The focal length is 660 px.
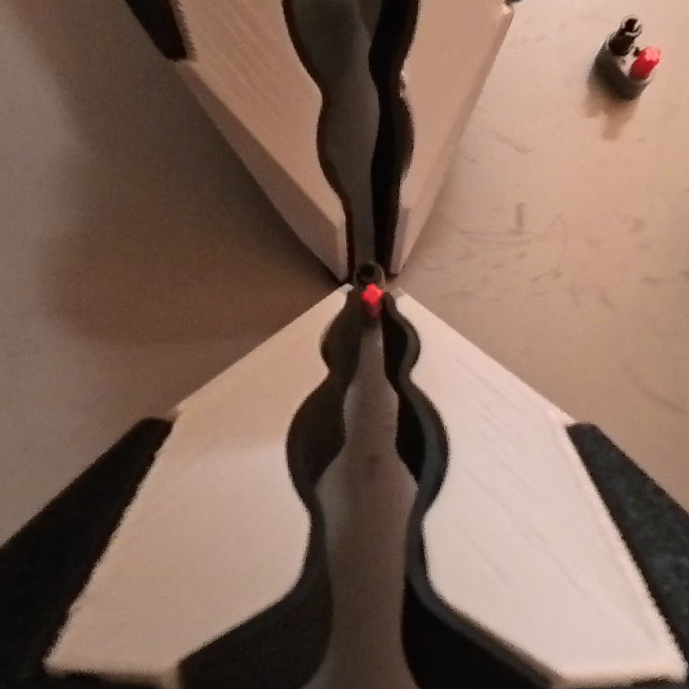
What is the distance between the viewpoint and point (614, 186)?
0.165 metres

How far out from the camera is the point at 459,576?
72mm

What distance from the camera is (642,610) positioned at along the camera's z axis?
6.7 centimetres

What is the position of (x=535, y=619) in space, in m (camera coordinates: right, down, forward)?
(0.020, 0.029, 0.067)

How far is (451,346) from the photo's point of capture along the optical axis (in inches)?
4.45

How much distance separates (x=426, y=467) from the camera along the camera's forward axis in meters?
0.100

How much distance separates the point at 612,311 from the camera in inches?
6.46

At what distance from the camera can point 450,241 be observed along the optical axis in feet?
0.552

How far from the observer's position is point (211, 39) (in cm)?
11.7

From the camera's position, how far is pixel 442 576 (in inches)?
2.83
